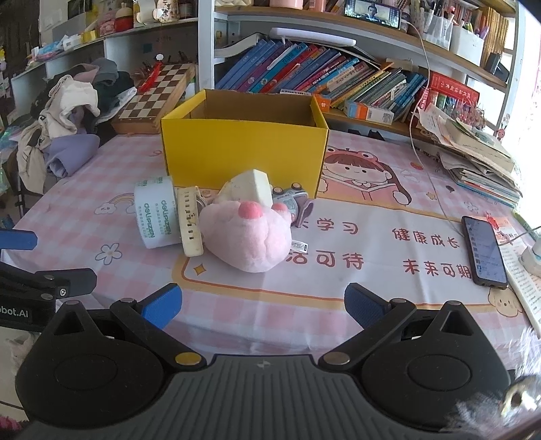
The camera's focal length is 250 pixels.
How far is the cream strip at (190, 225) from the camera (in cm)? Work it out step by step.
Real size ≈ 7.7 cm
Edges: (188, 187), (193, 256)
Size in the image = √((193 − 188)² + (256 − 187)²) = 69 px
Distance = focal length × real size ÷ size in the image = 250 × 7.7 ÷ 69 = 27.9 cm
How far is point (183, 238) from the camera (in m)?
0.253
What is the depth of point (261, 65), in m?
0.644
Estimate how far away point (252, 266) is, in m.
0.246
